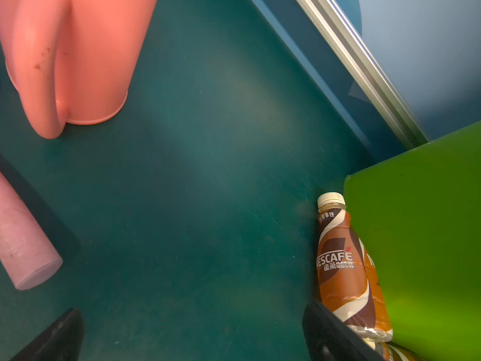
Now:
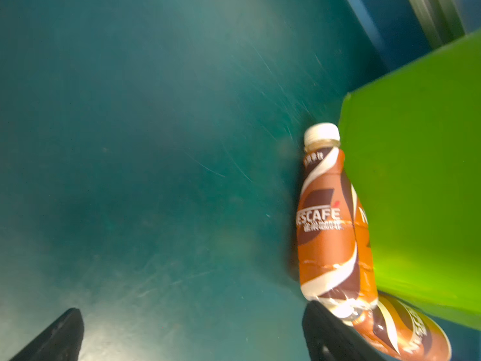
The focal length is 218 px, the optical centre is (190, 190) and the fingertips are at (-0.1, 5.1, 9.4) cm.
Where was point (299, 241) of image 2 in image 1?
[320, 281]
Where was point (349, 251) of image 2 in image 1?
[362, 285]
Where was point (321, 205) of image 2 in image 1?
[336, 250]
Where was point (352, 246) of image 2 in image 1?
[365, 282]
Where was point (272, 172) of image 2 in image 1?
[295, 224]
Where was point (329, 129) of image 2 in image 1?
[337, 195]
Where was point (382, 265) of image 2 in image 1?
[394, 308]
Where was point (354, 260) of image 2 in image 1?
[368, 293]
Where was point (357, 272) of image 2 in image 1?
[371, 304]
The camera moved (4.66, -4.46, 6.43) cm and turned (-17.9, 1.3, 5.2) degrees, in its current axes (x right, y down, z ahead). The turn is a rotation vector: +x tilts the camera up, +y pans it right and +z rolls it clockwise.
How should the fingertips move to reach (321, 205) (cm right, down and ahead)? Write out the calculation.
Same point in image 1: (336, 250)
Lens distortion: small, but non-square pixels can throw off triangulation
Depth by eye: about 19.5 cm
Right of the camera: about 11.8 cm
Down from the camera: about 1.2 cm
From the fingertips = (right, down, depth) - fingertips = (11.8, 1.2, 19.5) - (-0.1, 5.1, 9.4) = (11.9, -3.9, 10.1) cm
Between the fingers? no
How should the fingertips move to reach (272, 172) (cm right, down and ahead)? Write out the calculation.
Same point in image 1: (295, 224)
Lens distortion: small, but non-square pixels can throw off triangulation
Depth by eye: about 22.1 cm
Right of the camera = (x - centre x) * depth / focal length = (272 - 190) * 22.1 / 218 = 8.3 cm
Down from the camera = (y - centre y) * depth / focal length = (172 - 190) * 22.1 / 218 = -1.8 cm
From the fingertips = (right, down, depth) - fingertips = (8.3, -1.8, 22.1) - (-0.1, 5.1, 9.4) = (8.4, -6.9, 12.7) cm
Between the fingers? no
